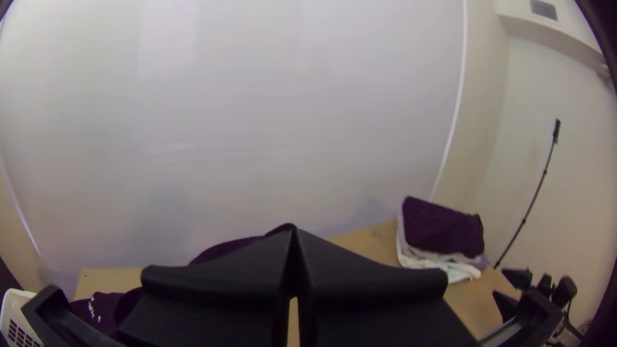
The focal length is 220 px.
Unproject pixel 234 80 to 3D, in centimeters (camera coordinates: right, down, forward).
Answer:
(-13.5, -22.8, 47.0)

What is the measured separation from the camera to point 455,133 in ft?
3.024

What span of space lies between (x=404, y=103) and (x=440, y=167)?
1.679 ft

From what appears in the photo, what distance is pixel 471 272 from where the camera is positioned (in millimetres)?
450

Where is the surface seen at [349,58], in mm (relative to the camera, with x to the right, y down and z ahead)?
(160, -335, 547)

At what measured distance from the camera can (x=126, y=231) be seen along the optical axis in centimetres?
50.2

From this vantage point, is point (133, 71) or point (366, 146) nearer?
point (133, 71)

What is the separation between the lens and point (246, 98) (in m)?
0.499

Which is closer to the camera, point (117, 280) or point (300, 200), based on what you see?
point (117, 280)

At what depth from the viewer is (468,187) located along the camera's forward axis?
1313 mm

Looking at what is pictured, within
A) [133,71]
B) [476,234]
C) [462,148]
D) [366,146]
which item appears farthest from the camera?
[462,148]

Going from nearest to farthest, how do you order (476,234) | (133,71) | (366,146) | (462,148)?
(133,71) < (476,234) < (366,146) < (462,148)

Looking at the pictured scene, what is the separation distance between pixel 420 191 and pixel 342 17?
870 mm

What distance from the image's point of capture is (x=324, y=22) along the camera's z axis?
1.557ft

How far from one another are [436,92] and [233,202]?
0.890 metres

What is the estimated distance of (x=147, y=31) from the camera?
335mm

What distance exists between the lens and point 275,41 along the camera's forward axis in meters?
0.460

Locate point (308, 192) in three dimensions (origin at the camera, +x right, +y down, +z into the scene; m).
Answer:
(0.049, 0.046, 0.691)

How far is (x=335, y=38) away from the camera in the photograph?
0.508 metres

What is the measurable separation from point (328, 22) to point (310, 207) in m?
0.565

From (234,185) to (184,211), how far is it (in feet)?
0.527

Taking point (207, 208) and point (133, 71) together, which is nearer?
point (133, 71)

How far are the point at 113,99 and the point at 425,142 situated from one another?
110.5cm
